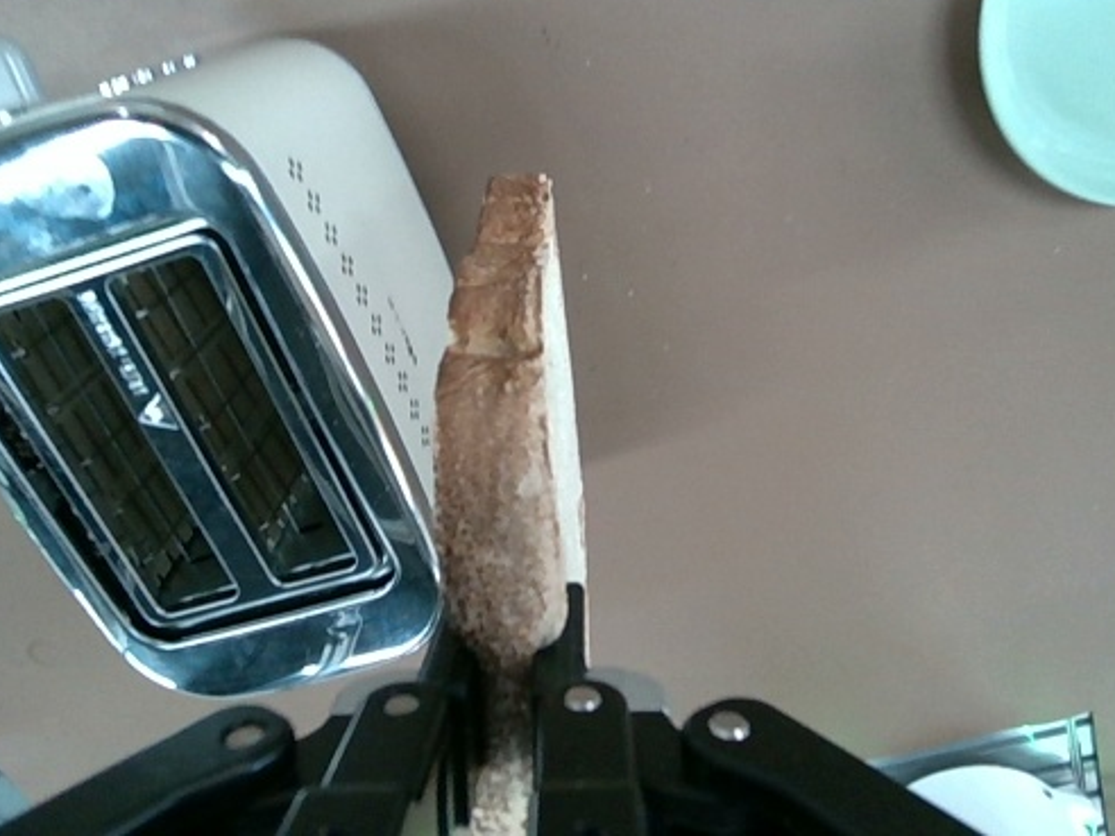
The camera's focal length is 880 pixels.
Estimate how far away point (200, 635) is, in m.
0.36
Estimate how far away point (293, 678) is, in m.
0.37
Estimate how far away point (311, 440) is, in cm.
32.4
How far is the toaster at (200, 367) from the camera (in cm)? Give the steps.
Real size ≈ 24.4 cm
Endpoints: (82, 100), (337, 674)
Size in the image = √((337 − 82)² + (674 − 100)²) = 628 px
Distance = focal length × real size ÷ size in the image = 880 × 24.4 ÷ 628 = 34.2 cm
